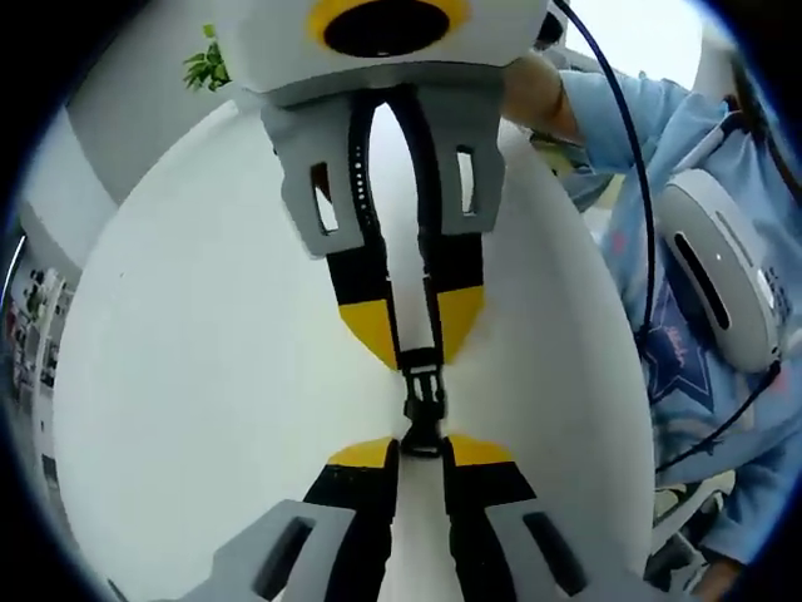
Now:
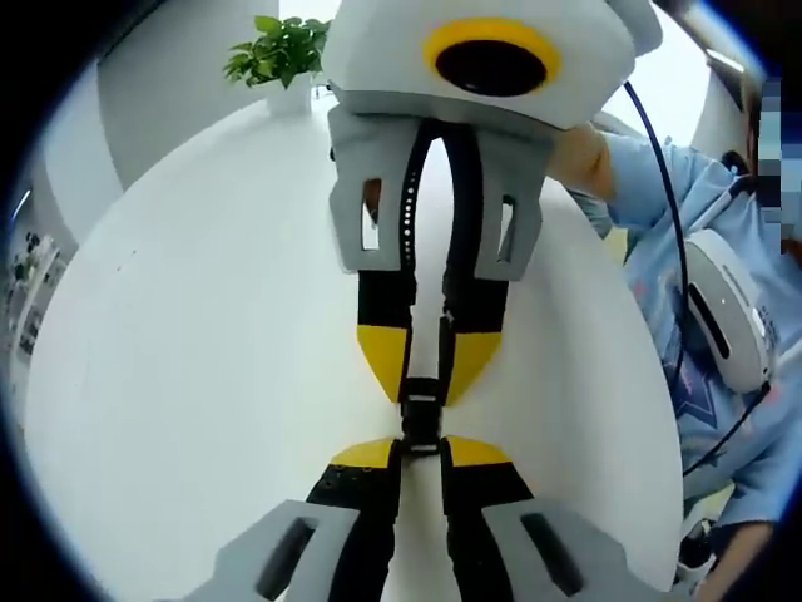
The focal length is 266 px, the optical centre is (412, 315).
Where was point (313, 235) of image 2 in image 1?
[250, 231]
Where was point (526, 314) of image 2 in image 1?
hidden
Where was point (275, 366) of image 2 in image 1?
[214, 357]
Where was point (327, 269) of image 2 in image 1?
[256, 262]
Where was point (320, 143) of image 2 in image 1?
hidden
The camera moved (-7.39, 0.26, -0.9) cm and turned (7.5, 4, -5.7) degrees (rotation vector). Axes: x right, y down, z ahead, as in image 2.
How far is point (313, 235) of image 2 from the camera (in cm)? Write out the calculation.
Match in image 1: (250, 231)
Lens distortion: too large to triangulate
Depth ≈ 21.6 cm
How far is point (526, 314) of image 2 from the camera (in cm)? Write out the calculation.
Match in image 1: hidden, so can't triangulate
Depth ≈ 18.3 cm
